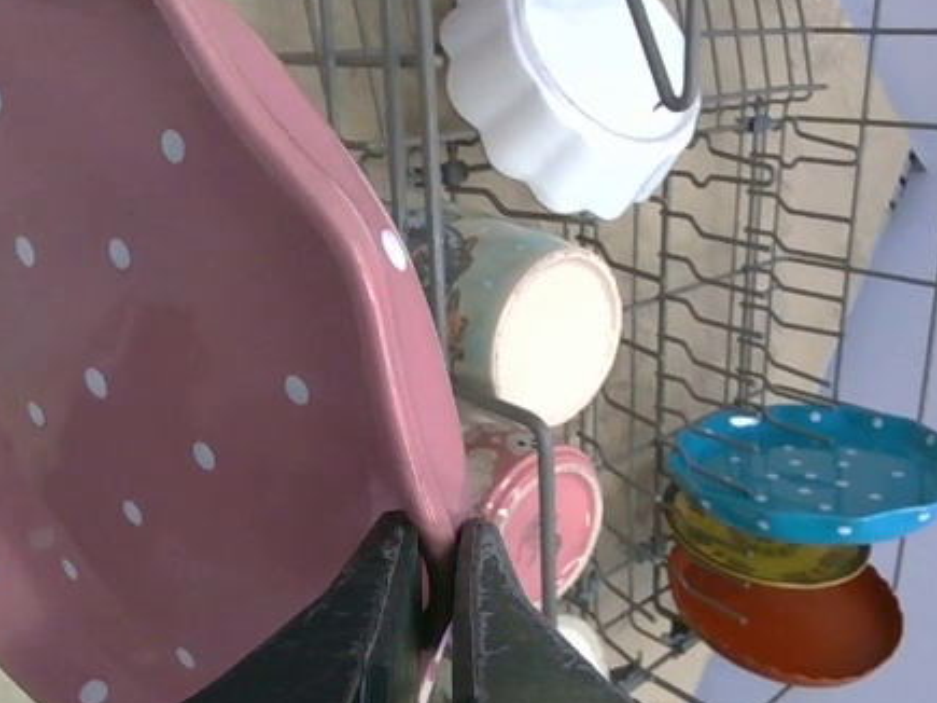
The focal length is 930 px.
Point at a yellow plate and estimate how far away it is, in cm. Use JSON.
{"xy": [772, 563], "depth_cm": 64.3}
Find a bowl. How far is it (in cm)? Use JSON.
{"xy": [550, 85], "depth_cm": 41.4}
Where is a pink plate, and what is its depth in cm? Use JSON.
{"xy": [119, 307], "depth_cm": 17.9}
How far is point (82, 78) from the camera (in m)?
0.167
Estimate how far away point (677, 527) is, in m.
0.674
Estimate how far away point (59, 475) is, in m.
0.203
